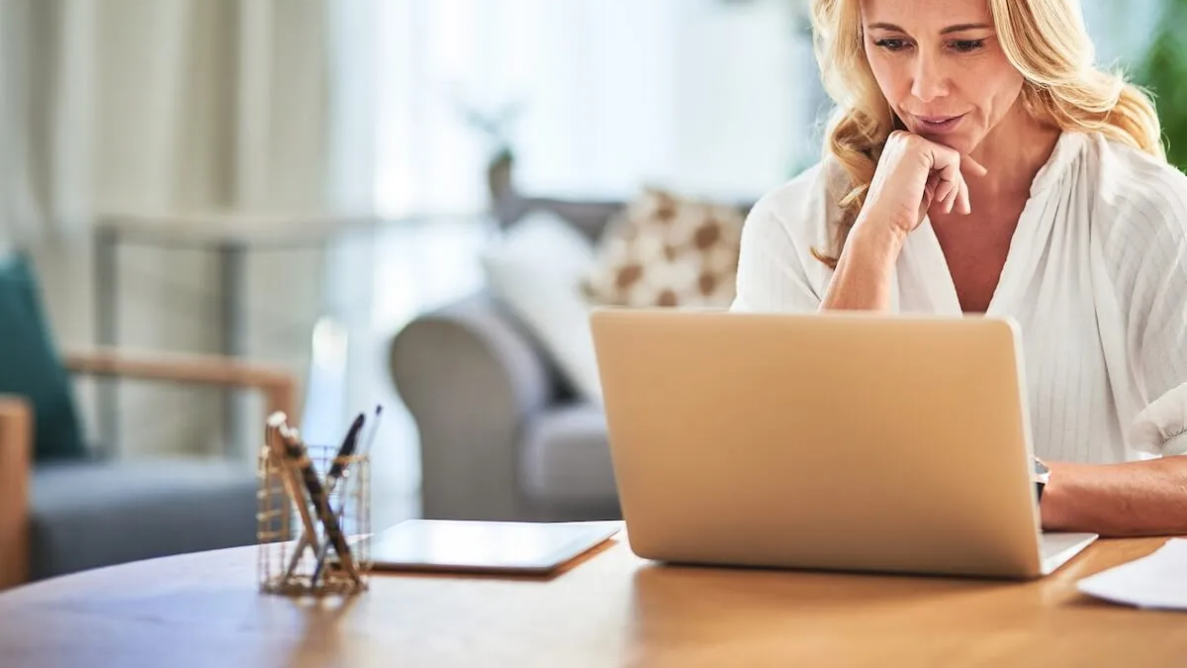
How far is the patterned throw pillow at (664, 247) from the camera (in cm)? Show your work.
Edge pixels: (598, 247), (739, 247)
Real size across the view ≈ 24.7 cm
Size in pixels = 739 - 598 = 141 px
Focal length ≈ 3160 px
Depth = focal length * real size / size in pixels = 3160 * 24.7 / 141 = 553.6 cm
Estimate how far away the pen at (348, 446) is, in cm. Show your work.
Edge pixels: (365, 413), (332, 479)
Real size across the view ≈ 5.5 cm
Size in pixels = sqrt((365 - 332)^2 + (479 - 413)^2) = 74 px
Depth = focal length * real size / size in pixels = 3160 * 5.5 / 74 = 234.9 cm
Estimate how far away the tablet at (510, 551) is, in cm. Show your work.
Edge pixels: (371, 542), (604, 543)
Real size across the view ≈ 18.3 cm
Size in pixels = sqrt((604 - 371)^2 + (543 - 542)^2) = 233 px
Depth = focal length * real size / size in pixels = 3160 * 18.3 / 233 = 248.2 cm
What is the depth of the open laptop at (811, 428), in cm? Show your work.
Edge pixels: (626, 523), (1094, 536)
Real size across the view ≈ 34.3 cm
Size in pixels = sqrt((1094 - 626)^2 + (536 - 523)^2) = 468 px
Depth = focal length * real size / size in pixels = 3160 * 34.3 / 468 = 231.6 cm
